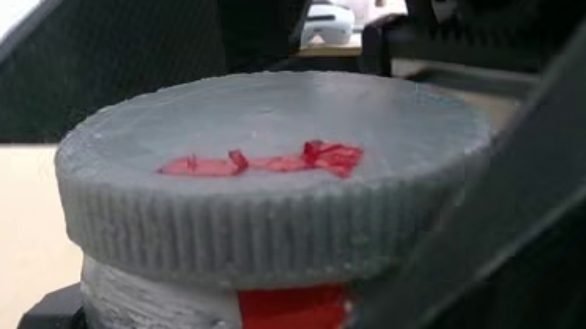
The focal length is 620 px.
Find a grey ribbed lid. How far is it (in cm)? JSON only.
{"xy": [260, 229], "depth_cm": 5.5}
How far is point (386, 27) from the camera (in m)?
0.12
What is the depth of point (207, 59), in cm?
10.5
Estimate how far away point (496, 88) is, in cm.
10.6
